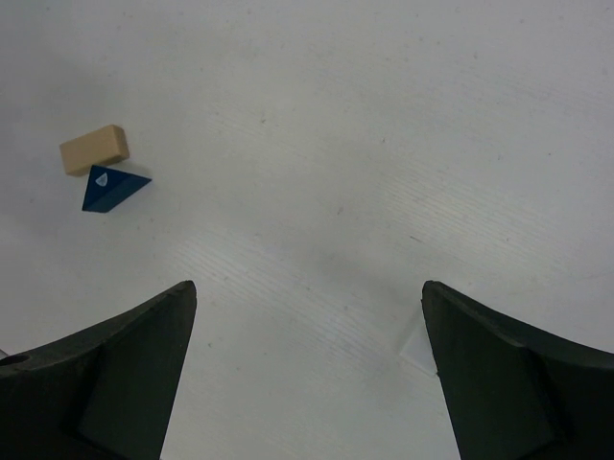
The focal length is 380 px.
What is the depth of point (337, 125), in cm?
30.4
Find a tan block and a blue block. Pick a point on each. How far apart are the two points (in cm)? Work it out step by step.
Tan block: pixel (103, 148), depth ≈ 33.3 cm
Blue block: pixel (109, 186), depth ≈ 31.5 cm
Gap across the image ≈ 4.0 cm
Depth gap = 33.3 - 31.5 = 1.8 cm
Distance = √(gap across the image² + depth gap²) = √(4.0² + 1.8²) = 4.4 cm
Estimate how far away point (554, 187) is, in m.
0.269
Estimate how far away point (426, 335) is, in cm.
27.3
